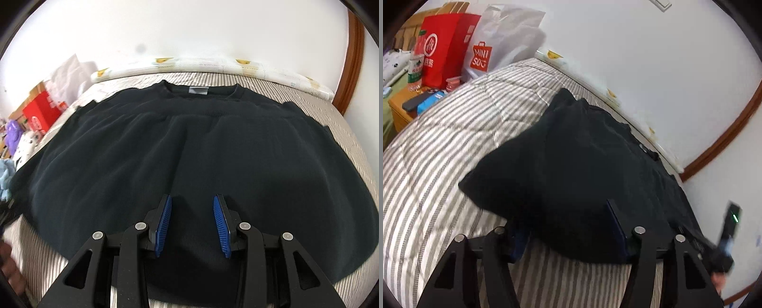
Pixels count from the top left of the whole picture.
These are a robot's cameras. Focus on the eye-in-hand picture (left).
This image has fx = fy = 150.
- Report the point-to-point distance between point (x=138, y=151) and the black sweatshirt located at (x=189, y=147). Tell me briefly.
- The distance separating point (x=138, y=151) and the black sweatshirt located at (x=189, y=147) is roughly 2.4 in.
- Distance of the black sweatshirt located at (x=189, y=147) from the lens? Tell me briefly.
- The depth of the black sweatshirt located at (x=189, y=147) is 6.4 in.
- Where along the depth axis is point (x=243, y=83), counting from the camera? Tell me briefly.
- Along the camera's viewing axis, point (x=243, y=83) is 13.3 in out.
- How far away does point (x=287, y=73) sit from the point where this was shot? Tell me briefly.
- The range from the camera to point (x=287, y=73) is 13.8 in.
